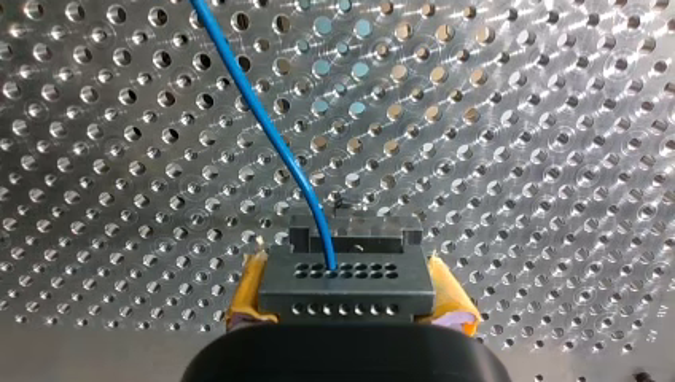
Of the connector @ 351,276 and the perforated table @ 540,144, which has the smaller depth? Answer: The connector.
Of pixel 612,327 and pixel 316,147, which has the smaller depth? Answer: Pixel 316,147.
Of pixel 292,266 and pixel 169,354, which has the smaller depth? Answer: Pixel 292,266.
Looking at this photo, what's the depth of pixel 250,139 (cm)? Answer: About 26.4cm.
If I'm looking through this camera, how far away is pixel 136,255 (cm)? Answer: About 29.5cm.
